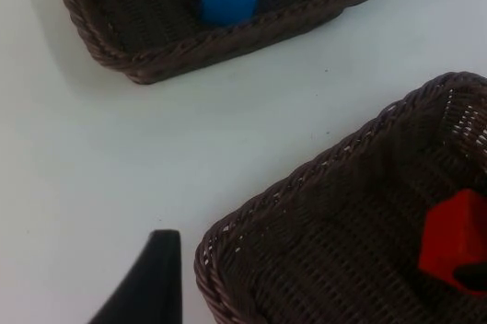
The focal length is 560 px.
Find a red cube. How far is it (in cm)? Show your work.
Pixel: (452, 239)
Edges: (452, 197), (452, 285)
Span in pixels = 285 - 197 = 88 px
True span: about 6.3 cm
Distance from the camera = focal length * true span / span in pixels = 560 * 6.3 / 88 = 40.1 cm
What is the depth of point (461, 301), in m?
0.422
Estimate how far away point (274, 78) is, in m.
0.537
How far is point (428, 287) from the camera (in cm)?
42.7
